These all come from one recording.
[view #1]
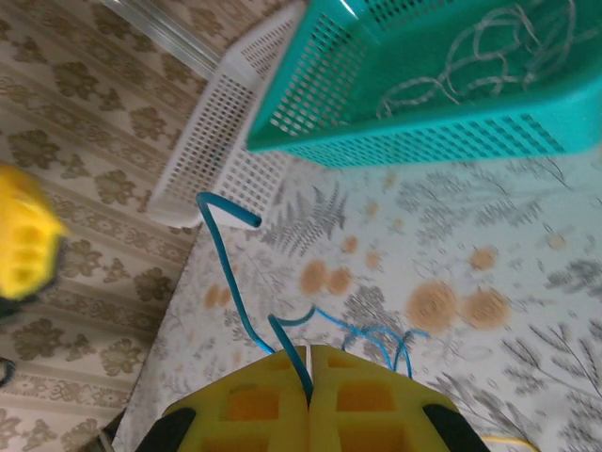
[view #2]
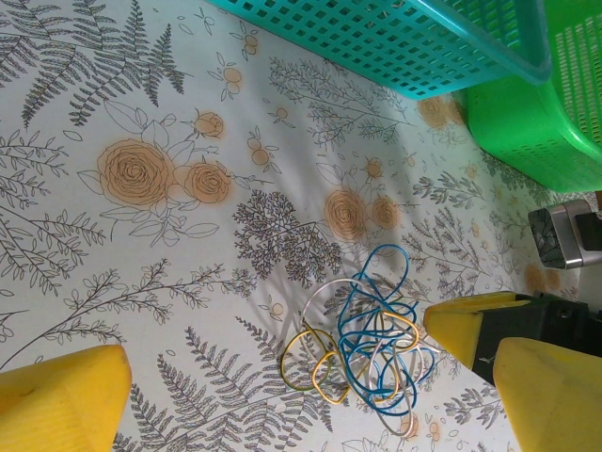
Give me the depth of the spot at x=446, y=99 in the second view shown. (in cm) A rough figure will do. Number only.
39

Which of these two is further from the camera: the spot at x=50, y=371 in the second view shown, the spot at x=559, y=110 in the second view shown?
spot at x=559, y=110 in the second view shown

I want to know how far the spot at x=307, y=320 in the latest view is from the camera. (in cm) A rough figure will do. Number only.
24

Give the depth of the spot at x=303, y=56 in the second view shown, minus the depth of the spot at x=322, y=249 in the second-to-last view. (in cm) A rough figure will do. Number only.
-12

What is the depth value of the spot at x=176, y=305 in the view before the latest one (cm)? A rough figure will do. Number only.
63

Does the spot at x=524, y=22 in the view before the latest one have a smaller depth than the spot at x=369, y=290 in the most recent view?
nope

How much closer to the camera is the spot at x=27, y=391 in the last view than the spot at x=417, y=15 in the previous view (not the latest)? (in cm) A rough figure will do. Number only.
36

